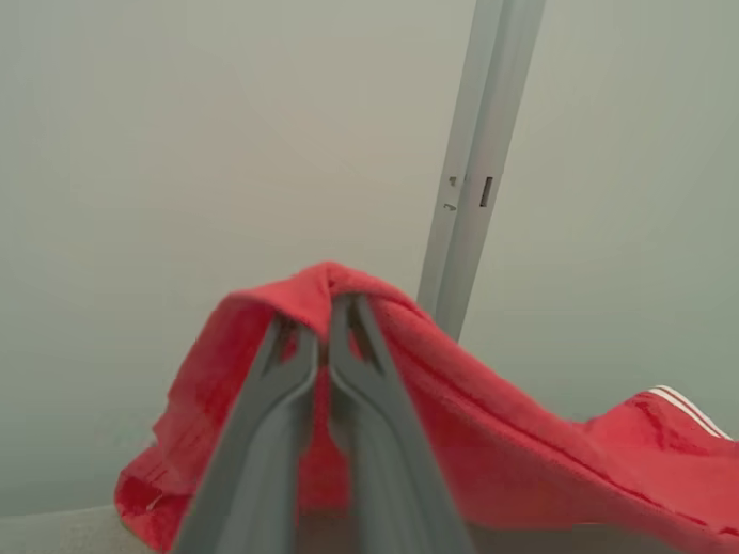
Checking: how far is pixel (256, 61) from my camera right now? Answer: About 436 millimeters.
Given pixel (737, 271) and pixel (384, 367), return the one farther from the camera. Answer: Pixel (737, 271).
Depth of pixel (396, 467) from the viewer? Answer: About 67 millimeters.
Range to pixel (595, 70)? Answer: About 566 millimeters.
How much distance separates the camera from pixel (520, 363)? Answer: About 700 millimeters.
What depth would a depth sensor at the camera report for pixel (260, 62)? Answer: About 437 millimeters.
